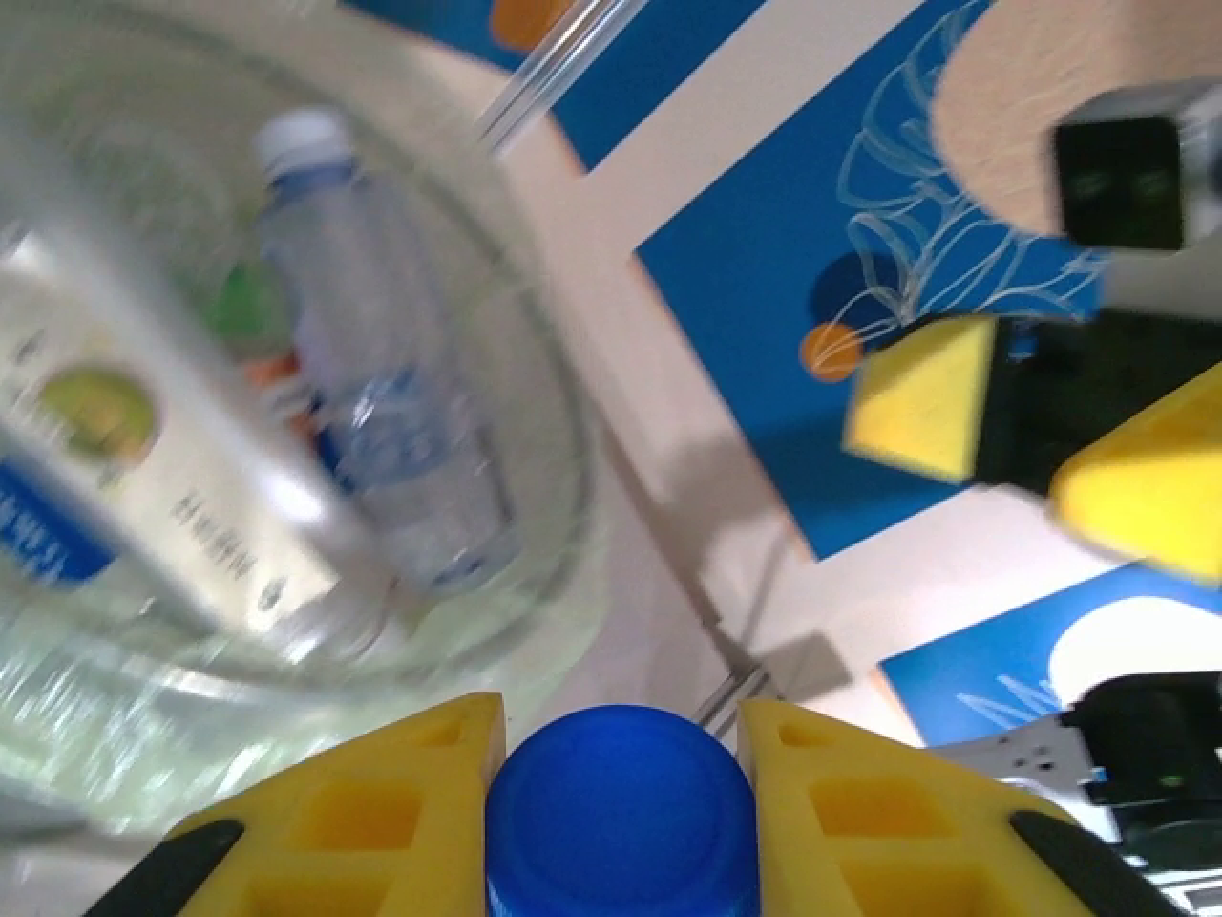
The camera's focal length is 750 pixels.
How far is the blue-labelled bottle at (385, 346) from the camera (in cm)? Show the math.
Actual size ≈ 5.7 cm
Edge pixels: (305, 374), (452, 324)
Size in the image = √((452 − 305)² + (374 − 324)²) = 155 px
Depth = focal length × actual size / size in the image = 750 × 5.7 / 155 = 27.6 cm
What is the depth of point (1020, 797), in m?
0.066
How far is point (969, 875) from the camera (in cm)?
5.7
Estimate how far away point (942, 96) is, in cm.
69.3
